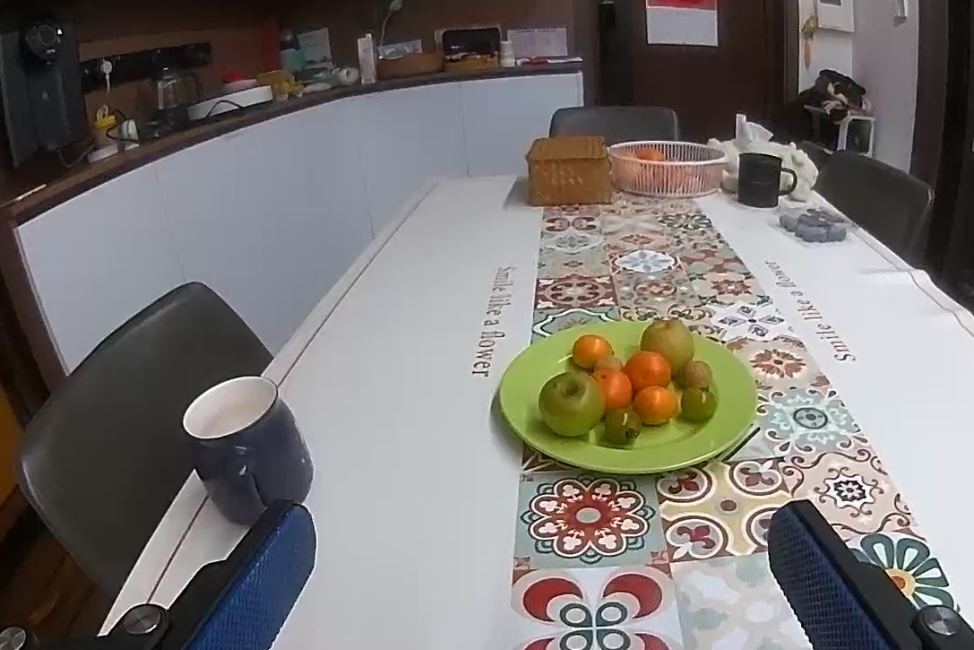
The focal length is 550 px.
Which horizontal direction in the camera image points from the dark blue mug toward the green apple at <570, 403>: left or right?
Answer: Right.
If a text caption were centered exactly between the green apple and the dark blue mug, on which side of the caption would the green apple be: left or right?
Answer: Right.
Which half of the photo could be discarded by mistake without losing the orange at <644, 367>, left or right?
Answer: Left.
